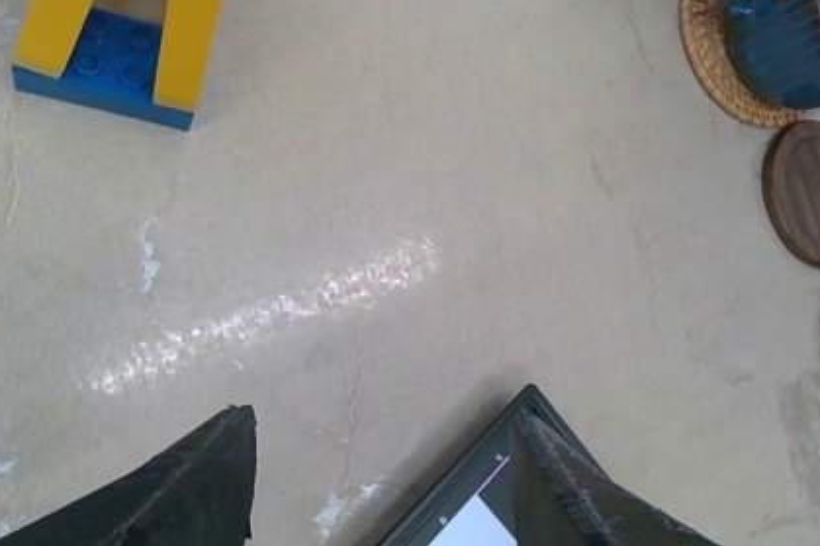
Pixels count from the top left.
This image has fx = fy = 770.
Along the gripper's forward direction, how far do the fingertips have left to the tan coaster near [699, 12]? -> approx. 12.8 in
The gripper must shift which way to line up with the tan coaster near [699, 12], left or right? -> right
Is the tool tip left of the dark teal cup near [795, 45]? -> yes
